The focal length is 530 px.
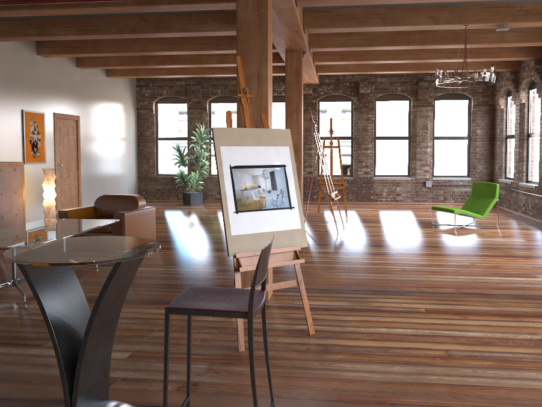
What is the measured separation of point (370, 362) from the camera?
3.56m

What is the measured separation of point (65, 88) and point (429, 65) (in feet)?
25.3

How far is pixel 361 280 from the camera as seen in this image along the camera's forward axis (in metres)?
5.73

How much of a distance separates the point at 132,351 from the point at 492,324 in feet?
9.16

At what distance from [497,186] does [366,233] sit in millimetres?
2646

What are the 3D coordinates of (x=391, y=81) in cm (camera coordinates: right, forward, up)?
(309, 1348, 311)

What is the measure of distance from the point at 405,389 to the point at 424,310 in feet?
5.30

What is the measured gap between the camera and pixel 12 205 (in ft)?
27.5

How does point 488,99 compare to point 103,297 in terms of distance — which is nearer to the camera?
point 103,297

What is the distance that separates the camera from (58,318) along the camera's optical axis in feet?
8.43

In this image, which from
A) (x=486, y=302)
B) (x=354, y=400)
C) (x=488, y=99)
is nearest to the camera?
(x=354, y=400)

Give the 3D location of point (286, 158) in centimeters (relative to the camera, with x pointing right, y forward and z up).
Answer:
(12, 421, 36)

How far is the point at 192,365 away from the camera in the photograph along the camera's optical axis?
139 inches

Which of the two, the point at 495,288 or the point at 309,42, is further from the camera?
the point at 309,42

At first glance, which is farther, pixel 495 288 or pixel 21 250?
pixel 495 288

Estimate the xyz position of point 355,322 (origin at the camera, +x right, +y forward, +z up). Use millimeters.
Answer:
(683, 4366, -962)

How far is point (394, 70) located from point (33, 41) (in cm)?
733

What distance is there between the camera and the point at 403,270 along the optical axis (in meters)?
6.24

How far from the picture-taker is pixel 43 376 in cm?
335

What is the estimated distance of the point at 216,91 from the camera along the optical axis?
46.2ft

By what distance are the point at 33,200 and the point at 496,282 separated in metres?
7.83

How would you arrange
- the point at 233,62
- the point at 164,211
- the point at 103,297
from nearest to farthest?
the point at 103,297
the point at 233,62
the point at 164,211

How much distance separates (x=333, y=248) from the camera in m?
7.56
